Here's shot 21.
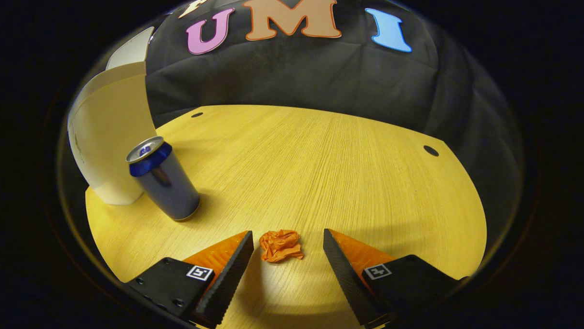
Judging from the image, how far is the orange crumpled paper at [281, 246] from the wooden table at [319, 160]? roughly 178 mm
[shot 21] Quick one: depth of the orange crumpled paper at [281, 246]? roughly 130 mm
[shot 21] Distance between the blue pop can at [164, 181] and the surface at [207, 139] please roughly 248 mm
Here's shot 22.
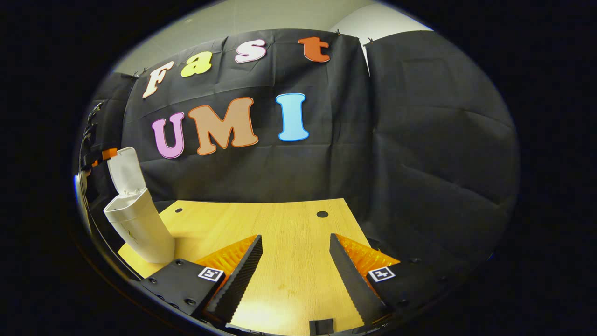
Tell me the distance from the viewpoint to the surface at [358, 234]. roughly 562 mm
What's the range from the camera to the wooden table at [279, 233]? roughly 606 mm
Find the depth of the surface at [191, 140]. roughly 737 mm
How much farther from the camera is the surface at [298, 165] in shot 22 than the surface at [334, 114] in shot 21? 379 mm
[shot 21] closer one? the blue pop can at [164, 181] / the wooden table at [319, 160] the blue pop can
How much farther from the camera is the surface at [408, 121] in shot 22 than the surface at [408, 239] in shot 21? 445 mm
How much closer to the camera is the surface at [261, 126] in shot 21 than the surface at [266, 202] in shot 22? 534 mm
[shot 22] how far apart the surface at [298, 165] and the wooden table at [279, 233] roughly 442 mm
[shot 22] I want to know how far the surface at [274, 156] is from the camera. roughly 835 mm
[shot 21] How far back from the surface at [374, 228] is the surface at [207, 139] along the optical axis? roughly 185 mm
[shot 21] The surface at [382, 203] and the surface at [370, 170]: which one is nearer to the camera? the surface at [382, 203]
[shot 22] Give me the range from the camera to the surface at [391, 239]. roughly 808 mm
